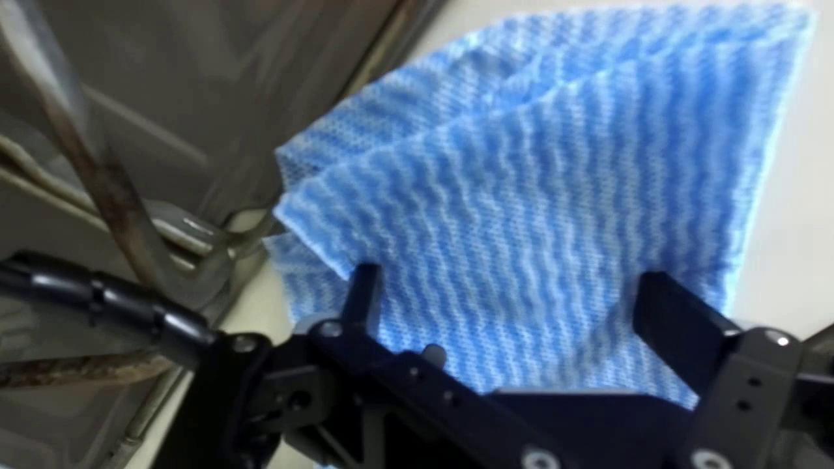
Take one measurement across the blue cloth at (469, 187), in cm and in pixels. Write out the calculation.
Real size: about 13.0 cm
Opposite edges: (283, 176), (754, 206)
Size in pixels = sqrt((754 - 283)^2 + (206 - 176)^2) = 472 px
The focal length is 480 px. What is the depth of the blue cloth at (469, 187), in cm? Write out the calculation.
Distance = focal length * real size / size in pixels = 480 * 13.0 / 472 = 13.2 cm
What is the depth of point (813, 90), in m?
0.120
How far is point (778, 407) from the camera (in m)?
0.084
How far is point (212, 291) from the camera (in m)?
0.150
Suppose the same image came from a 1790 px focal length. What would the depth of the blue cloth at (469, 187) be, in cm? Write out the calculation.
Distance = focal length * real size / size in pixels = 1790 * 13.0 / 472 = 49.3 cm
